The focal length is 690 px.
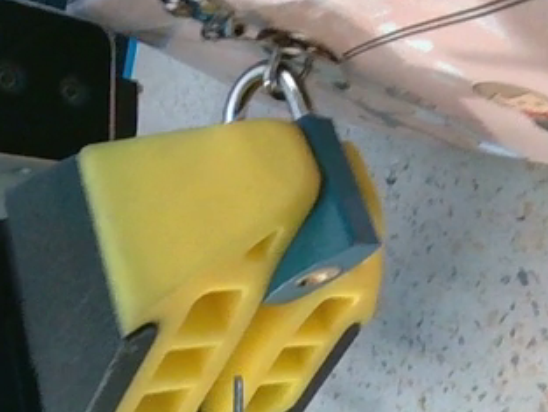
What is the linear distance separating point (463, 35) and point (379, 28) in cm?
1.5

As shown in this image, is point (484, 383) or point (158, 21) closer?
point (158, 21)

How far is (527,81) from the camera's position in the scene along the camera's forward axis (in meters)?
0.094

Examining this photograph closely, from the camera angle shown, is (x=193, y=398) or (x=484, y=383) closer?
(x=193, y=398)

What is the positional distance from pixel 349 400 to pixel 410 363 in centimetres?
3.6

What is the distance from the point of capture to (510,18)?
7.7 cm

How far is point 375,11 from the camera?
0.093 meters

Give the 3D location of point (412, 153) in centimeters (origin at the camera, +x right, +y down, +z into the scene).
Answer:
(4.7, -1.8, 23.7)

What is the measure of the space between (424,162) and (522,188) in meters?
0.045

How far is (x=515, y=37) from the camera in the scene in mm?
82

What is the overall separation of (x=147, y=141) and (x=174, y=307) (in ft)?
0.093

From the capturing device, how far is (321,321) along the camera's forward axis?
0.134 m

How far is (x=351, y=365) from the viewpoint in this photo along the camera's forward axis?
246mm

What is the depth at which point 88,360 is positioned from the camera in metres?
0.110

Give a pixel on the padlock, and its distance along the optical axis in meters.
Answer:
(340, 213), 0.107 meters

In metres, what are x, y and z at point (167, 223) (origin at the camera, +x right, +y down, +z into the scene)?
(-0.017, 0.003, 0.108)

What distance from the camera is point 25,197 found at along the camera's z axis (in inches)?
5.16
